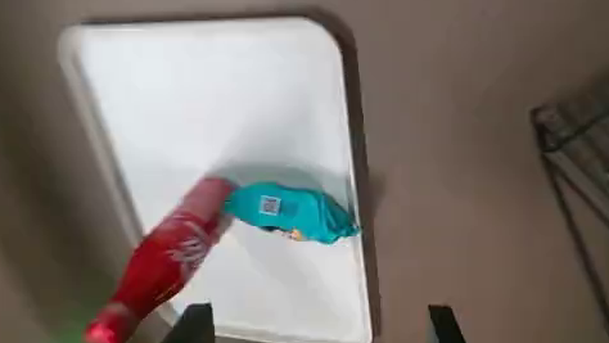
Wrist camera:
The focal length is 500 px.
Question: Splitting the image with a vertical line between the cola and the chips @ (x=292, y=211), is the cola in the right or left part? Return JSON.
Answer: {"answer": "left"}

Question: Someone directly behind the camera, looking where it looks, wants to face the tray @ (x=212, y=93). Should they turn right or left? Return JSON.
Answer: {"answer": "left"}

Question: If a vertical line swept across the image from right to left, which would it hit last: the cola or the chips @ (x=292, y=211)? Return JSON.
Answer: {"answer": "the cola"}

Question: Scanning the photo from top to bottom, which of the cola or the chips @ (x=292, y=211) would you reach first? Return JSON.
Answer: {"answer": "the chips"}

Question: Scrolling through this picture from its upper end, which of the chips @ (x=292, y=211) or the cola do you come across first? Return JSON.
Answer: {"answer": "the chips"}

